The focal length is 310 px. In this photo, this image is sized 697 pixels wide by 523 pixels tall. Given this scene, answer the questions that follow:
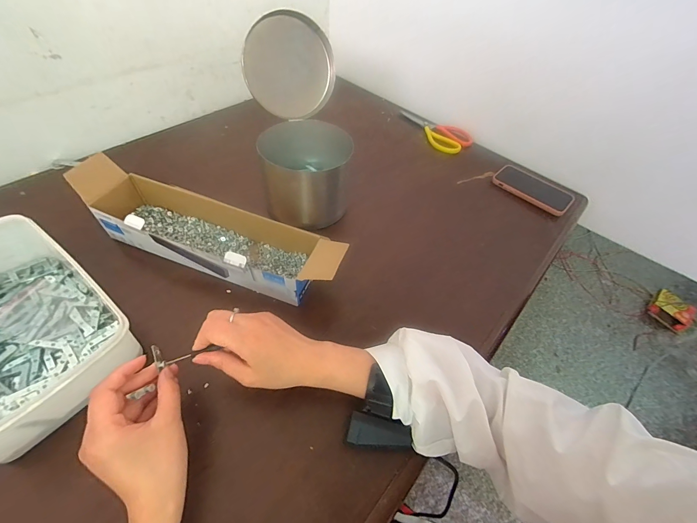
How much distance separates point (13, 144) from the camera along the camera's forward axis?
0.558 m

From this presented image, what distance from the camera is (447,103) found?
1.003m

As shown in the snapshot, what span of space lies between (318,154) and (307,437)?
0.469 meters

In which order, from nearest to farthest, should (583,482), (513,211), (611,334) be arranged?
(583,482), (513,211), (611,334)

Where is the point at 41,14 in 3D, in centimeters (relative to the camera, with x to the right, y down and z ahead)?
(-48.4, -39.0, 48.9)

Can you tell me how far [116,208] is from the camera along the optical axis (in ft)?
1.591

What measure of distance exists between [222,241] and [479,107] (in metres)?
0.812

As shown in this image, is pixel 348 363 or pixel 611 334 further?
pixel 611 334

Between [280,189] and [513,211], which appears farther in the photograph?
[513,211]

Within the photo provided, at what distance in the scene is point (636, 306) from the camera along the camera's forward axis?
1.411 m

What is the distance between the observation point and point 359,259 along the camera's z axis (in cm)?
51.3

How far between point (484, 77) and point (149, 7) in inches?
31.51

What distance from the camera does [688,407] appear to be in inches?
47.84

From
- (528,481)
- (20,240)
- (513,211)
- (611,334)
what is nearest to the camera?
(528,481)

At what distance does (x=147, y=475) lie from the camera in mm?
260

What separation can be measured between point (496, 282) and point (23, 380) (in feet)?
2.066

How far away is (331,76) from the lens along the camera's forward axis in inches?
21.65

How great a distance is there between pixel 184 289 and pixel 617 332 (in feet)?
5.579

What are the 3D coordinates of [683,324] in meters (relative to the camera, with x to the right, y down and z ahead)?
(1.447, 0.272, 1.341)

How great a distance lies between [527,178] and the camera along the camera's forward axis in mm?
657

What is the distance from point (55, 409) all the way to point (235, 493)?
20.3 cm

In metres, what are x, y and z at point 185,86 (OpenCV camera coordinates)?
(-0.373, -0.400, 0.710)
